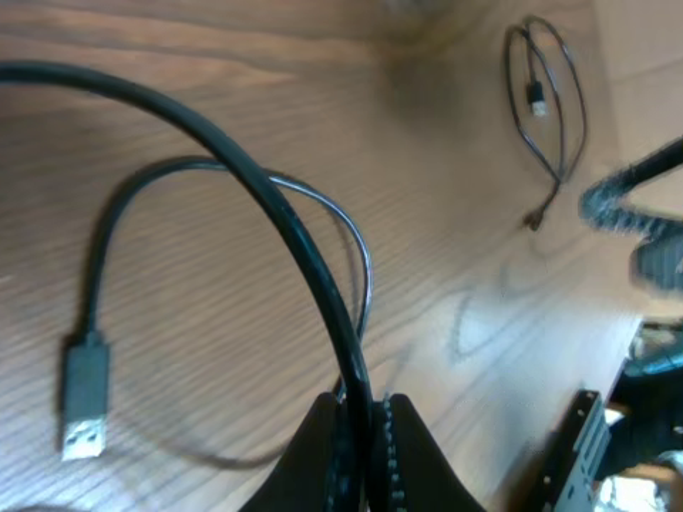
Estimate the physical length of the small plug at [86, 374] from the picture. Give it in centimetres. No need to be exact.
It comes to about 5 centimetres.
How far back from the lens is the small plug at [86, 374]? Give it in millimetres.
About 169 millimetres.
